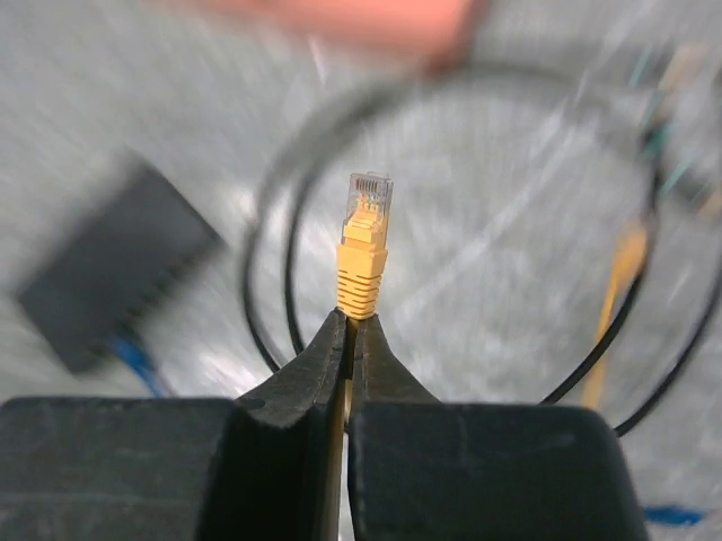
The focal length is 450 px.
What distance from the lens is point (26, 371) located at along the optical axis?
1.227 ft

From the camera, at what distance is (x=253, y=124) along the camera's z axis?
37.7 cm

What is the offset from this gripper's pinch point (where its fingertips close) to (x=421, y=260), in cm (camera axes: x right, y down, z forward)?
(4.5, -2.4, 18.9)

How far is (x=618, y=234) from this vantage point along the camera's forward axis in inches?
12.62

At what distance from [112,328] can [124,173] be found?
0.140 meters

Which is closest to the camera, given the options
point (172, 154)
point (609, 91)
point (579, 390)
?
point (579, 390)

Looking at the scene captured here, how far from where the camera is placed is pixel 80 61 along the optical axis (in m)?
0.414

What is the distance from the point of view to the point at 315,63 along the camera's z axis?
377mm

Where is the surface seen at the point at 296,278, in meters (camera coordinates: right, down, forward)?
(-0.058, 0.008, 0.351)

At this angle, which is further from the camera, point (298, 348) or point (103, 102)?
point (103, 102)

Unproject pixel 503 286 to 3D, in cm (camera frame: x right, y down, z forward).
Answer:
(9.9, 1.4, 32.7)

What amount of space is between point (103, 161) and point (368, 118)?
24.1 centimetres

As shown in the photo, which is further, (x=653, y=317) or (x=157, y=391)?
(x=157, y=391)

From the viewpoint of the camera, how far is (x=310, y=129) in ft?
1.209

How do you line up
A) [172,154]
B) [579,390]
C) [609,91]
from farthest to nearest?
[172,154], [609,91], [579,390]

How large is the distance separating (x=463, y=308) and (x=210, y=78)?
295 mm

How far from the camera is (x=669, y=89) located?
331mm

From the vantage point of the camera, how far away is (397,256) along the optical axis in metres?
0.342

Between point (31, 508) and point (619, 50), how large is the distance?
42.2 centimetres

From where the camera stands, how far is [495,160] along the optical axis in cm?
34.2

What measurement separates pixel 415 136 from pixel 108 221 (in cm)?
25.6

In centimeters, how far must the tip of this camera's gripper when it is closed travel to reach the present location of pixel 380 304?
19.0

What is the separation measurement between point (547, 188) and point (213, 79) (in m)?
0.297

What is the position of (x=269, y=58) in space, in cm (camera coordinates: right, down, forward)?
(-8.8, -18.3, 38.5)

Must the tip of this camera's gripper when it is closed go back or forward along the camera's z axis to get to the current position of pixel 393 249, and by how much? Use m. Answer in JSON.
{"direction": "forward", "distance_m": 0.194}

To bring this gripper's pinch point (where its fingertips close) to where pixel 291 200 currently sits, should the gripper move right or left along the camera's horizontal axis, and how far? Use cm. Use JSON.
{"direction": "left", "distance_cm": 5.8}

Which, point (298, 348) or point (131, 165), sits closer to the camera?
point (298, 348)
